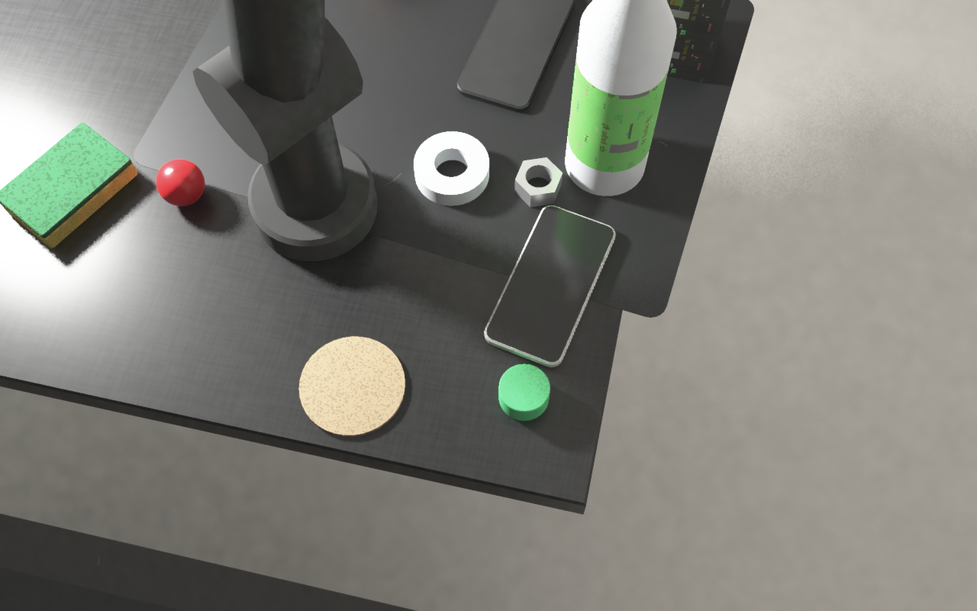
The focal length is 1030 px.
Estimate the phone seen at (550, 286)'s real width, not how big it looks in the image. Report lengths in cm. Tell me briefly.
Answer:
7.1cm or so.
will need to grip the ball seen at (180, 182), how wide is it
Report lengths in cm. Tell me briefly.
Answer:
It measures about 4.2cm.
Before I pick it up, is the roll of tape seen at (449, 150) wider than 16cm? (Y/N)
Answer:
N.
